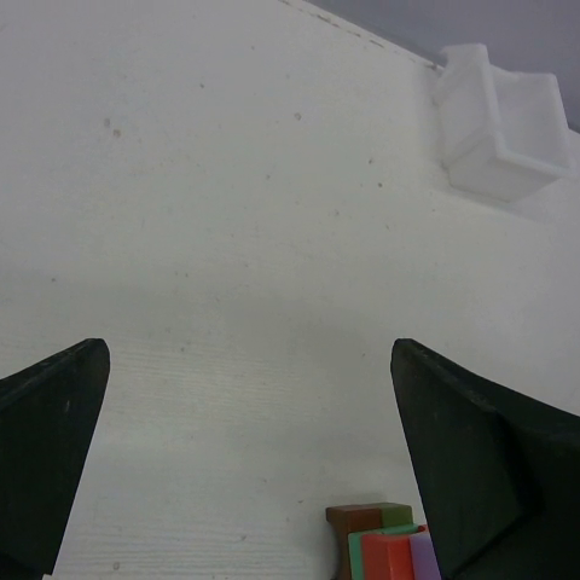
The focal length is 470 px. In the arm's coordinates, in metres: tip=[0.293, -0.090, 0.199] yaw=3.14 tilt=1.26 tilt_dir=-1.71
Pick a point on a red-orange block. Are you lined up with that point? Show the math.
Red-orange block: pixel (386, 552)
Where the gripper would land if lowered straight down: (137, 433)
Gap right in the picture: about 0.150 m
Gap up in the picture: about -0.074 m
Picture right, in the arm's axes = (cos(yaw), sin(yaw)) = (cos(3.14), sin(3.14)) = (-1.000, 0.002)
Picture up, in the arm's axes = (-sin(yaw), cos(yaw)) = (-0.002, -1.000)
Move = gap right * picture right + gap up * picture up = 0.150 * (-1.000, 0.002) + (-0.074) * (-0.002, -1.000) = (-0.150, 0.074) m
Target = tip + move = (0.293, -0.090) + (-0.150, 0.074) = (0.143, -0.016) m
Length of the move = sqrt((-0.150)^2 + 0.074^2) = 0.167 m
Lined up (within 0.02 m)? 0.167 >= 0.02, so no
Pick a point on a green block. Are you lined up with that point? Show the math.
Green block: pixel (396, 514)
Where the gripper would land if lowered straight down: (137, 433)
Gap right in the picture: about 0.192 m
Gap up in the picture: about -0.055 m
Picture right, in the arm's axes = (cos(yaw), sin(yaw)) = (cos(3.14), sin(3.14)) = (-1.000, 0.002)
Picture up, in the arm's axes = (-sin(yaw), cos(yaw)) = (-0.002, -1.000)
Move = gap right * picture right + gap up * picture up = 0.192 * (-1.000, 0.002) + (-0.055) * (-0.002, -1.000) = (-0.192, 0.055) m
Target = tip + move = (0.293, -0.090) + (-0.192, 0.055) = (0.101, -0.035) m
Length of the move = sqrt((-0.192)^2 + 0.055^2) = 0.200 m
Lined up (within 0.02 m)? 0.200 >= 0.02, so no
